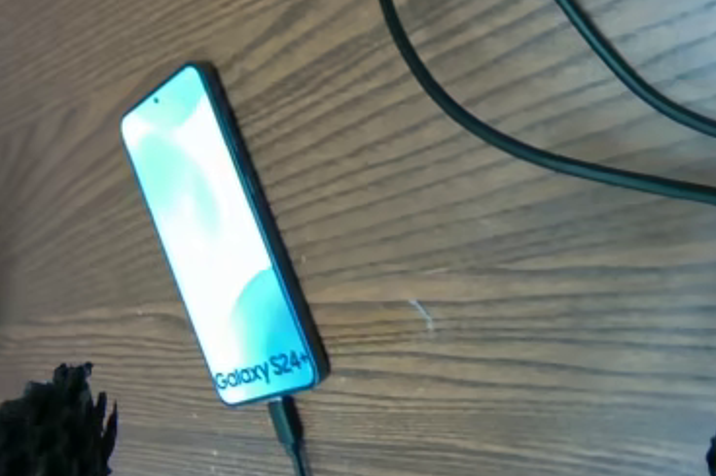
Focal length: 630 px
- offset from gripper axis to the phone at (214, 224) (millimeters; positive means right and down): (-102, 71)
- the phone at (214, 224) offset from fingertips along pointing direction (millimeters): 190
